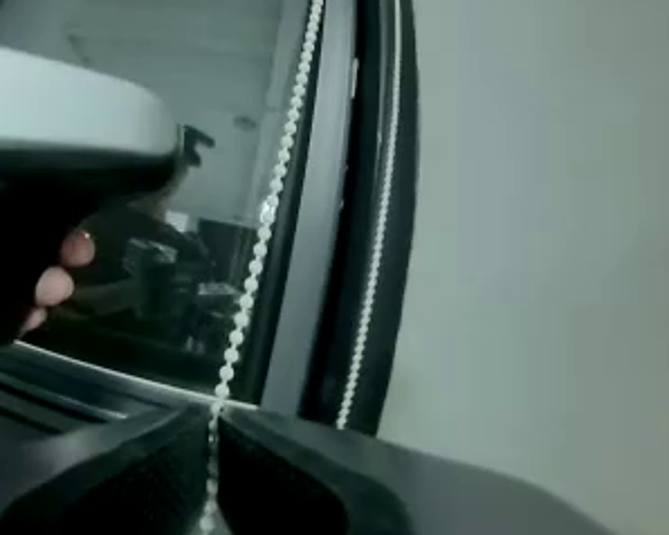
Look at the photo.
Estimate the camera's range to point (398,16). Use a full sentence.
From the look of it, point (398,16) is 0.289 metres from the camera.

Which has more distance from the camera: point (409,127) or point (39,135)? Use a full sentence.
Comparing point (409,127) and point (39,135), the more distant object is point (409,127).

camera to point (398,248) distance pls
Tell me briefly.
The z-distance from the camera to point (398,248) is 0.261 metres.

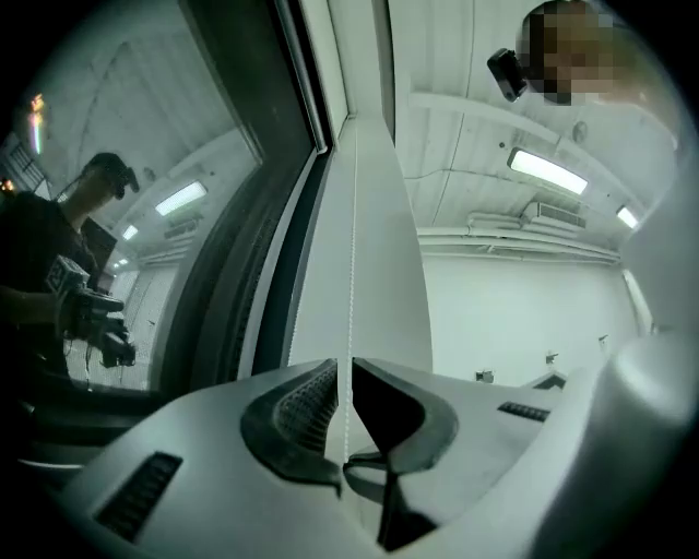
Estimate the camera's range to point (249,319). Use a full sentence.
From the look of it, point (249,319) is 0.219 metres from the camera.

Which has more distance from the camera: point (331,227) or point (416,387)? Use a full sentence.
Comparing point (331,227) and point (416,387), the more distant object is point (331,227).

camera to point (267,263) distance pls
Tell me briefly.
The z-distance from the camera to point (267,263) is 0.261 metres.

